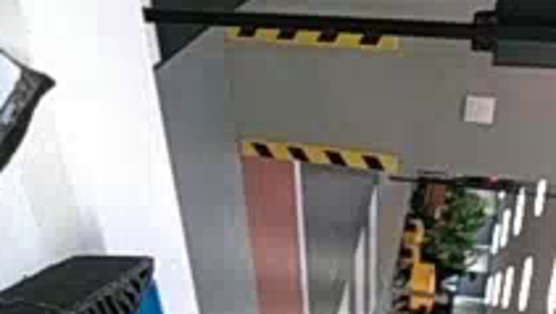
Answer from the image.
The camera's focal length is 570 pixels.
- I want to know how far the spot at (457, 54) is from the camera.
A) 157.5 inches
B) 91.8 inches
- B
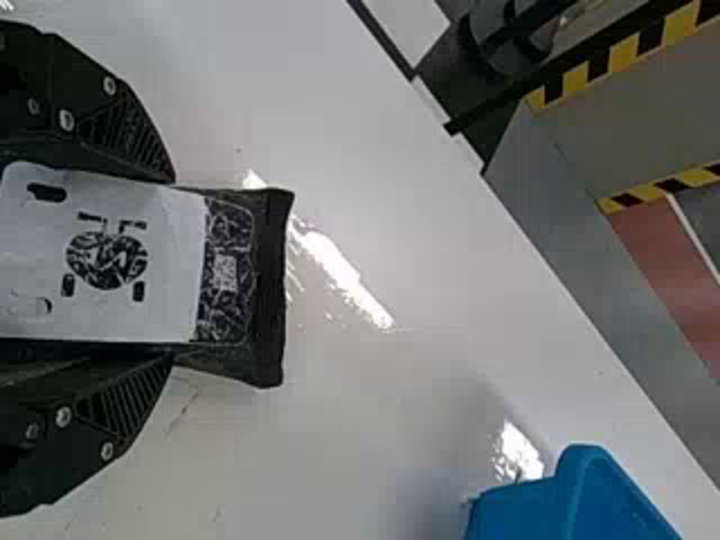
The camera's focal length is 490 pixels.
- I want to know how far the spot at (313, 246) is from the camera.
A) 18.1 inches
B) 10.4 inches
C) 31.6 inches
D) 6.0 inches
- B
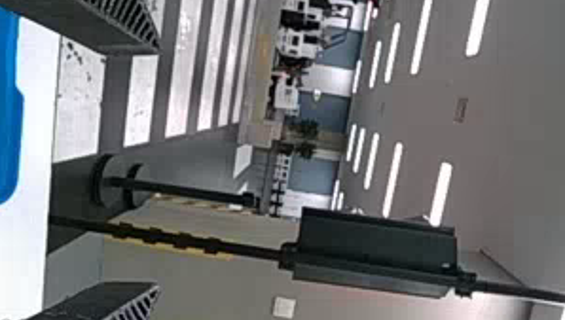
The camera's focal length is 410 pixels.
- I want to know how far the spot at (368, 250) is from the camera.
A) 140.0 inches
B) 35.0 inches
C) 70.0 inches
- C
